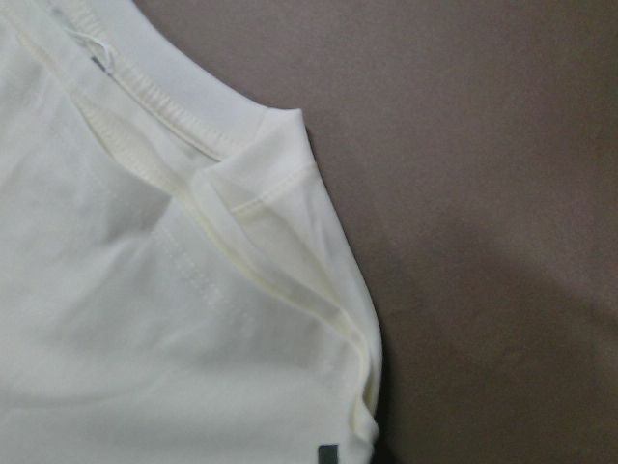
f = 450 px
Operator: Could you work out the distance between the surface at (214, 227) and the surface at (303, 57) in cm? Number only.
Robot: 7.6
Operator: What distance separates the surface at (157, 62) from the camera in cm? Number only.
Robot: 18.8
Operator: Guess how far the surface at (70, 91) is from the lens. Give it in cm. Number only.
Robot: 19.4
Operator: Give me the range from the camera to the surface at (214, 227). Give it in cm. Number only.
Robot: 17.4
Operator: Let me know the depth of the surface at (303, 57). Give it in cm. Number only.
Robot: 17.6
